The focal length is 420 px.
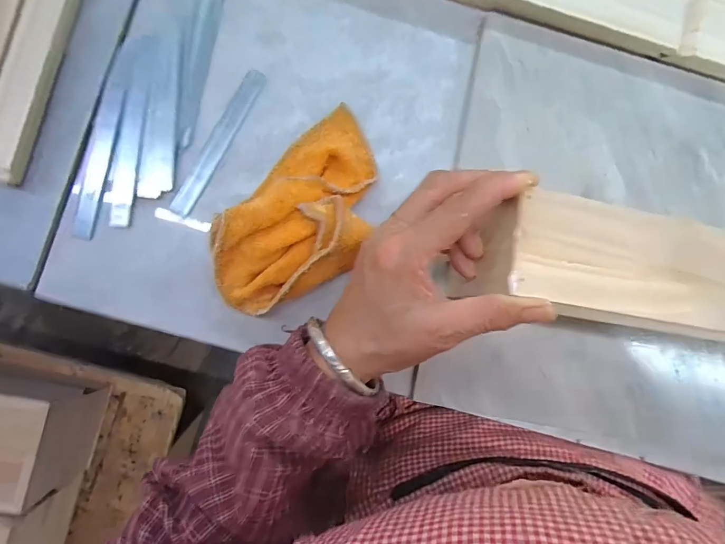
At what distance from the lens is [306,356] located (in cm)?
23.2

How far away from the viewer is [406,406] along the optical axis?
0.365 m

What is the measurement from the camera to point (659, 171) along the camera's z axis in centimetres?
33.8

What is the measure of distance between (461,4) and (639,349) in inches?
11.74

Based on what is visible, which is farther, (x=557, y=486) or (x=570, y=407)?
(x=570, y=407)

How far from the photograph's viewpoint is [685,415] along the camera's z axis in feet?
1.102

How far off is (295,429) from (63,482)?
0.408 metres

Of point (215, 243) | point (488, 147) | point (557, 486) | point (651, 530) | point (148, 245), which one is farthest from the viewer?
point (488, 147)

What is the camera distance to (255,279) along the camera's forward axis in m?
0.278

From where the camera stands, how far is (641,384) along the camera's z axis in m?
0.329

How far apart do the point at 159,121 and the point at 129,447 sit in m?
0.402

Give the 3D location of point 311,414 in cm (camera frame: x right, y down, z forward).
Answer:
(-2.7, 7.4, 22.2)

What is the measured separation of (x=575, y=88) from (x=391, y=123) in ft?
0.478

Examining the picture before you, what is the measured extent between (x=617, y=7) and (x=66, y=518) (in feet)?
2.441

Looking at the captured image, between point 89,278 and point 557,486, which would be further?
point 89,278

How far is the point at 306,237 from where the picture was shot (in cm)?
27.6

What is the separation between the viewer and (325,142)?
30.4 centimetres

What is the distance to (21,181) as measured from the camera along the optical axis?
0.901ft

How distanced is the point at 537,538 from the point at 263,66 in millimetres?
323

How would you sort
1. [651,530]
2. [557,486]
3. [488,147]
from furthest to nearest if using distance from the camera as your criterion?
[488,147], [557,486], [651,530]

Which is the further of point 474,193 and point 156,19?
point 156,19

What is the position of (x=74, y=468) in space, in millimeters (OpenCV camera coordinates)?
(-320, 218, 469)

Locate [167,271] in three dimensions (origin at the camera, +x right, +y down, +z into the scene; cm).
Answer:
(-13.7, -0.1, 29.7)
